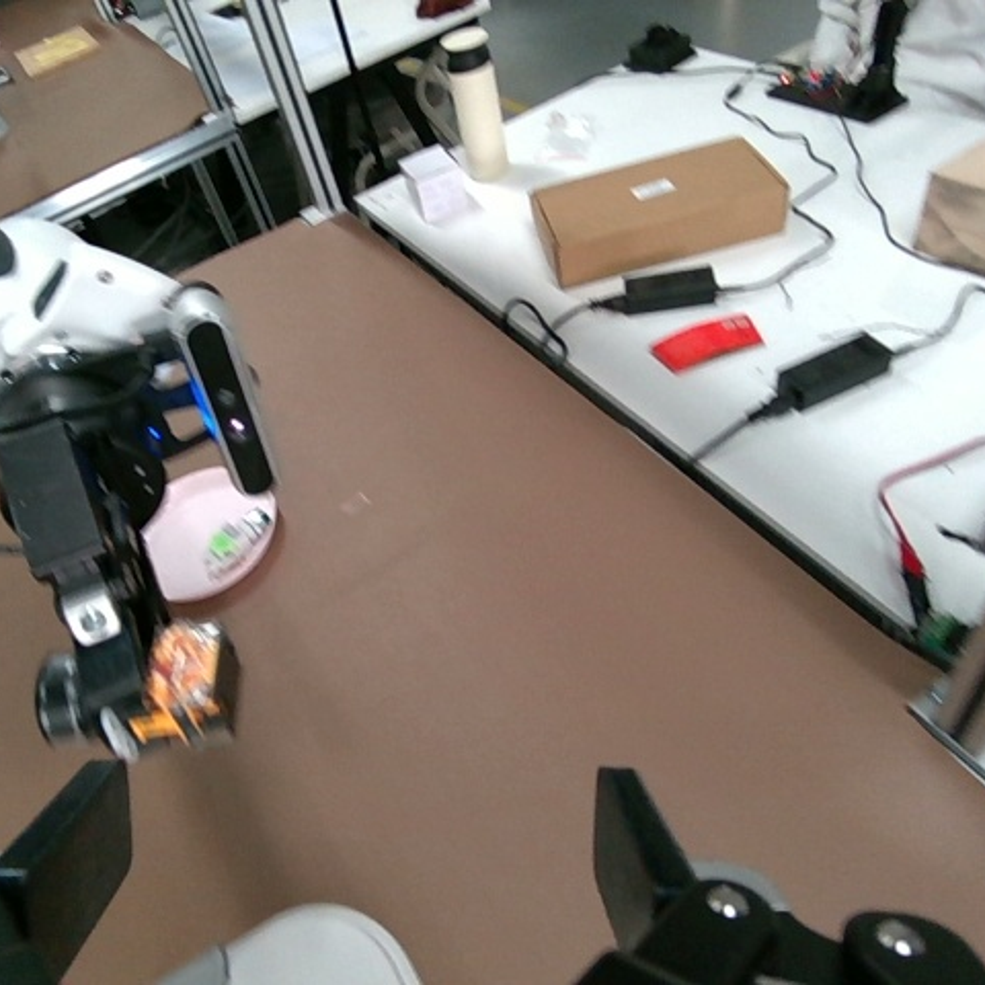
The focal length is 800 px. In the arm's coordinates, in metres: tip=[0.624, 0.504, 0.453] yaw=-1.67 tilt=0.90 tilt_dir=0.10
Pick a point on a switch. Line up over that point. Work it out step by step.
Switch: pixel (181, 688)
Where the gripper would land: below the image
Error right in the image ≈ -0.135 m
Error up in the image ≈ 0.118 m
Image right, in the arm's axes = (cos(yaw), sin(yaw)) = (cos(-1.67), sin(-1.67)) = (-0.099, -0.995)
Image up, in the arm's axes = (-sin(yaw), cos(yaw)) = (0.995, -0.099)
Move = error right × image right + error up × image up = -0.135 × (-0.099, -0.995) + 0.118 × (0.995, -0.099) = (0.131, 0.123) m
Target = tip + move = (0.624, 0.504) + (0.131, 0.123) = (0.755, 0.627) m
Length of the move = √(0.131² + 0.123²) = 0.180 m
Lined up already (within 0.02 m)? 0.180 ≥ 0.02, so no
